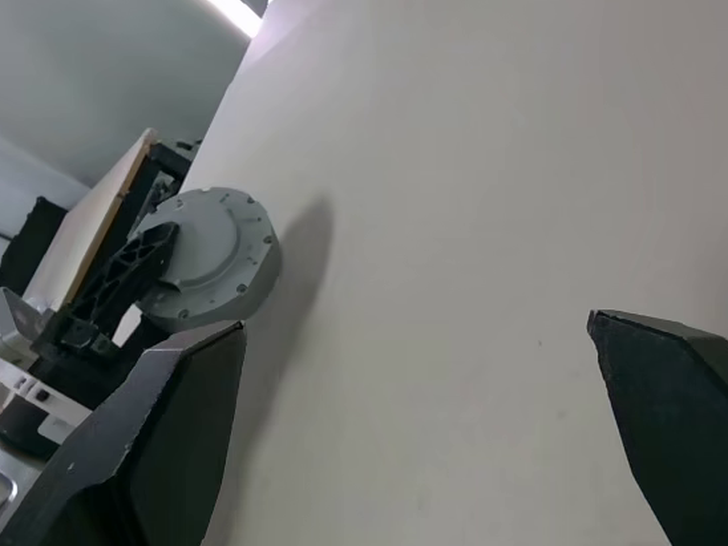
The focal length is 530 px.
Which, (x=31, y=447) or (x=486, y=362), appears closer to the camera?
(x=486, y=362)

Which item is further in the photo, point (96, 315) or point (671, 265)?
point (96, 315)

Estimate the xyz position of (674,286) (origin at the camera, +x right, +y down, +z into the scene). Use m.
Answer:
(0.081, 0.004, 0.137)

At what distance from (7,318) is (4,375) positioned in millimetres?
38

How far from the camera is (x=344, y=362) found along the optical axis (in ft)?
0.750

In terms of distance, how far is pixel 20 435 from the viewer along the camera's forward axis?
0.777 feet

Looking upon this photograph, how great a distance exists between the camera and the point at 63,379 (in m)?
0.241

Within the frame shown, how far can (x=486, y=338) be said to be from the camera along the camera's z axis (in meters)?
0.177

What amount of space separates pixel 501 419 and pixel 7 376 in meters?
0.226

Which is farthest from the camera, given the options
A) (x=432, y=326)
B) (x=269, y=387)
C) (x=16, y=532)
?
(x=269, y=387)

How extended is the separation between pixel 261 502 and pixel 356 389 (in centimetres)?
7.1

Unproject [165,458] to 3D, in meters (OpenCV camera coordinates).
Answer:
(-0.025, 0.023, 0.065)

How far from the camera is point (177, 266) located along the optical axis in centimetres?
27.5

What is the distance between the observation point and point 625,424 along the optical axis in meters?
0.089

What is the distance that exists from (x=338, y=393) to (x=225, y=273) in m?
0.100

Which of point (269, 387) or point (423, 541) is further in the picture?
point (269, 387)

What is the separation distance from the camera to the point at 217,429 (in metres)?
0.084

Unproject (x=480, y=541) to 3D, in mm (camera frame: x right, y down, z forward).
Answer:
(33, 76, 148)

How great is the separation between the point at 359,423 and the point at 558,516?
93 mm

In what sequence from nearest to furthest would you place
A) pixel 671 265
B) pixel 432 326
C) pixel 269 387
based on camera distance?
pixel 671 265
pixel 432 326
pixel 269 387

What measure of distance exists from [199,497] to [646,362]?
2.81 inches

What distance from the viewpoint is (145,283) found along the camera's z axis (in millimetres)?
264

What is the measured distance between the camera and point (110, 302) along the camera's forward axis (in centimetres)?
25.3
